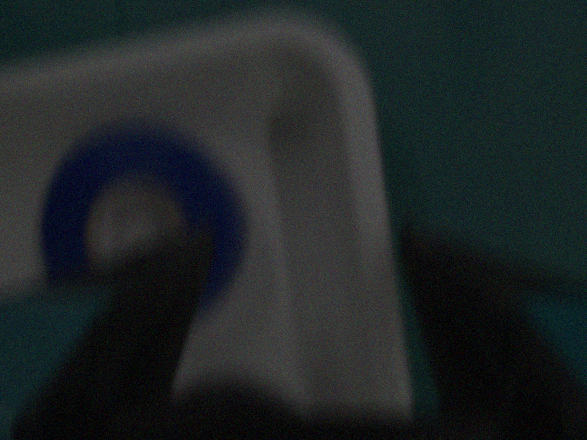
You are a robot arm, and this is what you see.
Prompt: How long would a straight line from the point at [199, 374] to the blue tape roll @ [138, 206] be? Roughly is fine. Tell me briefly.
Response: Looks like 69 millimeters.

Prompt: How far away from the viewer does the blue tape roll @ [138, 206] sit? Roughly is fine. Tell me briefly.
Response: It's about 232 millimeters away.

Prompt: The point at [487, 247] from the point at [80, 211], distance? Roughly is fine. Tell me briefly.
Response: Around 151 millimeters.

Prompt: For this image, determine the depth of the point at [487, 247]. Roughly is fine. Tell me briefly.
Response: The point at [487, 247] sits about 207 millimeters away.

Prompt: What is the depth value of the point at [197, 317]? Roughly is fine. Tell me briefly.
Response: It's roughly 223 millimeters from the lens.

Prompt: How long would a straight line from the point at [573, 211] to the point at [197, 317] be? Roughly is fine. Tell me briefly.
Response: Around 140 millimeters.

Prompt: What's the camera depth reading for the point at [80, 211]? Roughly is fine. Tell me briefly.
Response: Roughly 224 millimeters.

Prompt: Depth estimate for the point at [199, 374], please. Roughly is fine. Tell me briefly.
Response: Somewhere near 222 millimeters.

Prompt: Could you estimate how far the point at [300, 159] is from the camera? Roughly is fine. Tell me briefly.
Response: Maybe 222 millimeters.

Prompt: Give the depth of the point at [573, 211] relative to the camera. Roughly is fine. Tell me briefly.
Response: 203 millimeters, roughly.

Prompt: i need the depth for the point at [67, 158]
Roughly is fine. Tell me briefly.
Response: The camera is 227 millimeters from the point at [67, 158].

